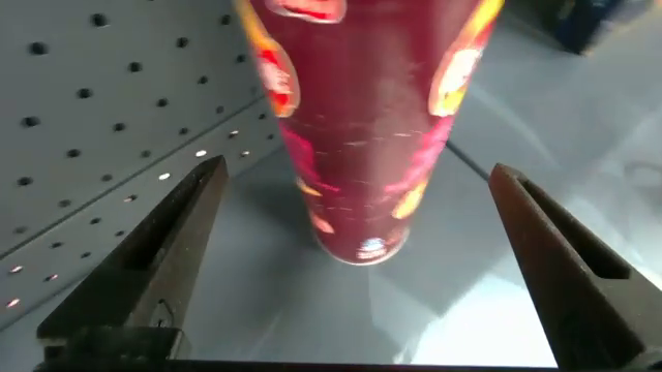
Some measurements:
The straight-line distance between the surface at <284, 304> and the standing can at <361, 123> is 15.3 cm.
In camera coordinates, the surface at <239, 72> has a depth of 19.5 cm.
The standing can at <361, 123> has a depth from the camera of 9.6 cm.
